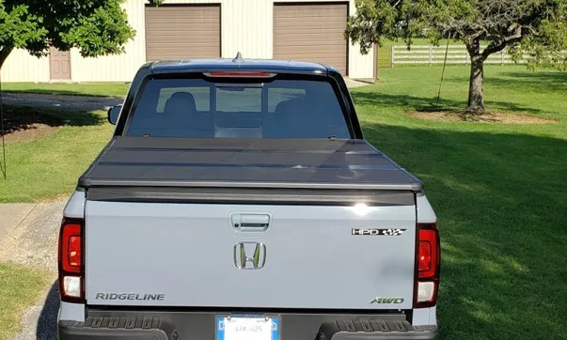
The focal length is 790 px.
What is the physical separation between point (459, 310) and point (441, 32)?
555 inches

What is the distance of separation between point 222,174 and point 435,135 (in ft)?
44.5

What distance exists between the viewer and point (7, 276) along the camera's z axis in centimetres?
687

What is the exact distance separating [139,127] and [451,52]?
151ft

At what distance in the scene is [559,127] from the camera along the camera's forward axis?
18556mm

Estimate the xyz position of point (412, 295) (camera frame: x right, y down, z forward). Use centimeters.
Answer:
(62, 61, 385)

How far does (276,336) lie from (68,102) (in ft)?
67.5

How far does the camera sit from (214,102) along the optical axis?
5714 millimetres

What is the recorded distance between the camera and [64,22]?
1452cm

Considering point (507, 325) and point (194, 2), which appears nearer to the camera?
point (507, 325)

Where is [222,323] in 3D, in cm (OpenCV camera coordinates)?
(-30, 75, 382)

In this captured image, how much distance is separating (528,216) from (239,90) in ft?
17.1

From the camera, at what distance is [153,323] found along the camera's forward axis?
12.4ft

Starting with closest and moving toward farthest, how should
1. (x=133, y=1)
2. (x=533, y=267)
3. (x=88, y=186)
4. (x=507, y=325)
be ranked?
1. (x=88, y=186)
2. (x=507, y=325)
3. (x=533, y=267)
4. (x=133, y=1)

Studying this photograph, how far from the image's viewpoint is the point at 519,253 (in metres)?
8.04

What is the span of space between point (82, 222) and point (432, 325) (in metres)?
1.77

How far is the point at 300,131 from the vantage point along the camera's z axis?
18.5ft

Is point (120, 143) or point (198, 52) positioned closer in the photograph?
point (120, 143)

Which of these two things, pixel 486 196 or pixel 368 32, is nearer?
pixel 486 196

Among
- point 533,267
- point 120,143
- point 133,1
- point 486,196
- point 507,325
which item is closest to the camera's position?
point 120,143

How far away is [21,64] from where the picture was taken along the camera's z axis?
32.6 m

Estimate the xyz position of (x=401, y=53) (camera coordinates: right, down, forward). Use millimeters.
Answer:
(7222, -7139, 48840)

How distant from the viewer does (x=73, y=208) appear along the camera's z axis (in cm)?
371
